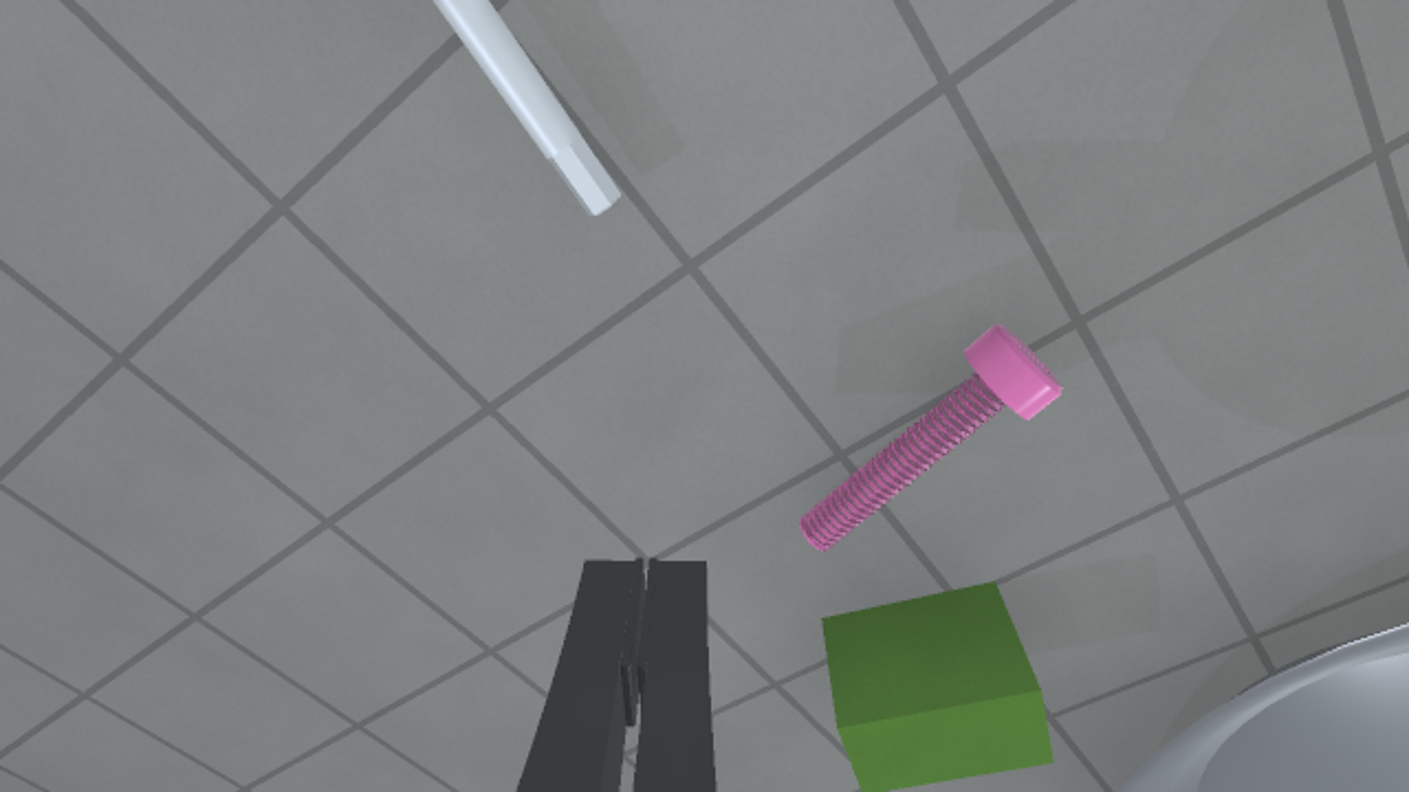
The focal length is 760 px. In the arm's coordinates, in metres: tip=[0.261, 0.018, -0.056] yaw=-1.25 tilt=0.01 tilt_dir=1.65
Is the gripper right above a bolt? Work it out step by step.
Bolt: pixel (938, 432)
Spot straight below the gripper: (667, 437)
Error right in the image: about 0.047 m
Error up in the image: about 0.009 m
Image right, in the arm's axes = (cos(yaw), sin(yaw)) = (cos(-1.25), sin(-1.25)) = (0.315, -0.949)
Image up, in the arm's axes = (-sin(yaw), cos(yaw)) = (0.949, 0.315)
Move = error right * image right + error up * image up = 0.047 * (0.315, -0.949) + 0.009 * (0.949, 0.315) = (0.023, -0.042) m
Goal = tip + move = (0.261, 0.018) + (0.023, -0.042) = (0.284, -0.024) m
Distance to move = sqrt(0.023^2 + (-0.042)^2) = 0.048 m
Lined up (within 0.02 m)? 0.048 >= 0.02, so no
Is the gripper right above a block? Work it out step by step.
Block: pixel (934, 689)
Spot straight below the gripper: (667, 437)
Error right in the image: about 0.051 m
Error up in the image: about -0.041 m
Image right, in the arm's axes = (cos(yaw), sin(yaw)) = (cos(-1.25), sin(-1.25)) = (0.315, -0.949)
Image up, in the arm's axes = (-sin(yaw), cos(yaw)) = (0.949, 0.315)
Move = error right * image right + error up * image up = 0.051 * (0.315, -0.949) + (-0.041) * (0.949, 0.315) = (-0.023, -0.061) m
Goal = tip + move = (0.261, 0.018) + (-0.023, -0.061) = (0.238, -0.043) m
Distance to move = sqrt((-0.023)^2 + (-0.061)^2) = 0.065 m
Lined up (within 0.02 m)? 0.065 >= 0.02, so no
